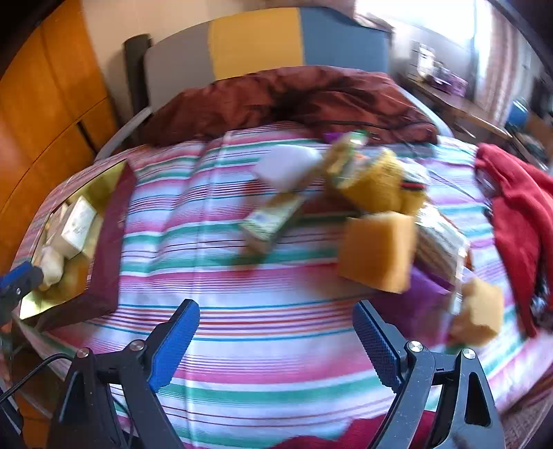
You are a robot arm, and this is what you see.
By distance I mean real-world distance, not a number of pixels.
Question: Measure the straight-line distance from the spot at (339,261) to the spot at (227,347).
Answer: Around 12.9cm.

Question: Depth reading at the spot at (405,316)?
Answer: Around 14.6cm.

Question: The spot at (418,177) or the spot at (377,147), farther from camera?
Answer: The spot at (377,147).

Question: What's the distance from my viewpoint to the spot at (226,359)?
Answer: Around 16.0cm.

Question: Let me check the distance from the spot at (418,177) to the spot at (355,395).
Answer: Around 19.5cm.

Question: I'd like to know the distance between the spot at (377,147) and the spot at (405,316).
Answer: Around 30.1cm.

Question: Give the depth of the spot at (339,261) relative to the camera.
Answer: Around 19.5cm.

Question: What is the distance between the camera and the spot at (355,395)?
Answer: Around 13.3cm.

